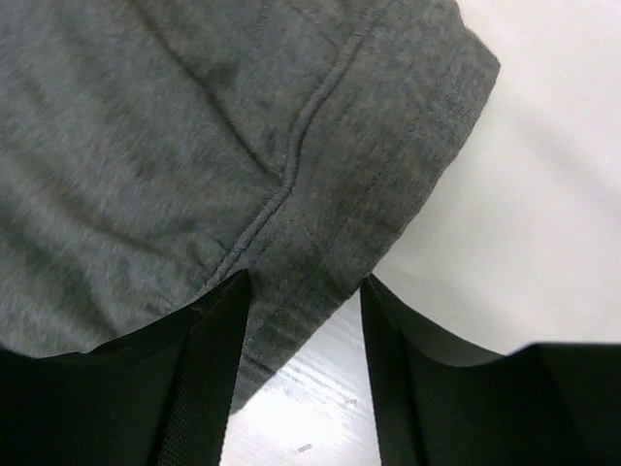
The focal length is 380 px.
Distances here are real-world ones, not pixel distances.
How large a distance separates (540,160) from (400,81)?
0.096 meters

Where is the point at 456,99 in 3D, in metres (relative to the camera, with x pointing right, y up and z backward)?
(0.050, 0.048, -0.139)

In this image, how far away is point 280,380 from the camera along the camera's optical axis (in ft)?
0.641

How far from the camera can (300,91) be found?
14.0 centimetres

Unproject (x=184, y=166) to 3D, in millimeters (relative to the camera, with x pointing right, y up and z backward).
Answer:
(-53, 25, -150)

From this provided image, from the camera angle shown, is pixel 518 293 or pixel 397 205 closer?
pixel 397 205

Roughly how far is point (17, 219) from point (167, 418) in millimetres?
132

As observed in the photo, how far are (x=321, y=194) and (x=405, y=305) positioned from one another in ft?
0.179

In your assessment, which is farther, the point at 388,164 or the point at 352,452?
the point at 352,452

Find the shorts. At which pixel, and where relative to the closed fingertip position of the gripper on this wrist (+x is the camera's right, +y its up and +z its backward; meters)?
[147,146], offset (-0.062, 0.052, -0.001)

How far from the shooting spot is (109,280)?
6.12 inches

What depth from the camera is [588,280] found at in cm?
20.4

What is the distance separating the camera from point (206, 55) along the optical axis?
146mm

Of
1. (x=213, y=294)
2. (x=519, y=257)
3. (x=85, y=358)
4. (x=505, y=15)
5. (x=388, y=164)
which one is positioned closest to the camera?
(x=85, y=358)

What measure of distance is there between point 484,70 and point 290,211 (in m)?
0.090

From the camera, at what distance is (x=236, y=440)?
200 millimetres

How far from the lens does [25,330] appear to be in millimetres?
156

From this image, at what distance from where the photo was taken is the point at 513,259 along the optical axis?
196mm
